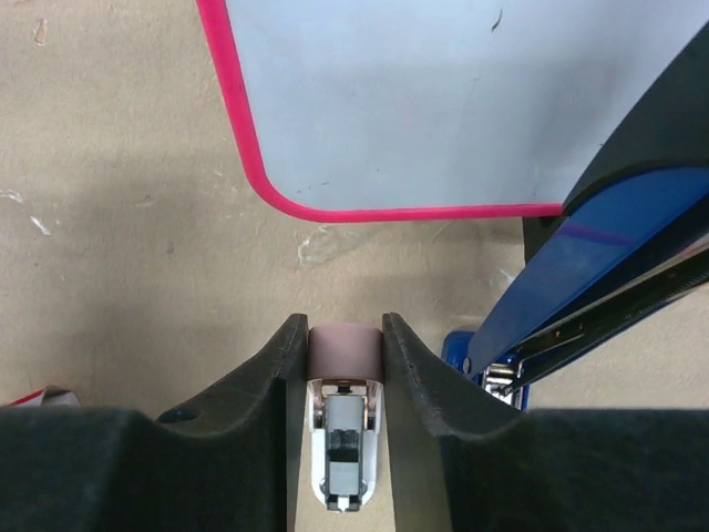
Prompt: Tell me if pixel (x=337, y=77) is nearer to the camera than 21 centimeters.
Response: Yes

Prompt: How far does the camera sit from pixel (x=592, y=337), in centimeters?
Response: 11.7 centimeters

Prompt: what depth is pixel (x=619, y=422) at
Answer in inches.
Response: 1.3 inches

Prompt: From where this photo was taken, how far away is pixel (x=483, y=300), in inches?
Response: 7.7 inches

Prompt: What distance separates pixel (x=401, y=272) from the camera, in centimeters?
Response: 19.4 centimeters

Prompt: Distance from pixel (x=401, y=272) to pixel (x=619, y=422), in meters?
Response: 0.161 meters

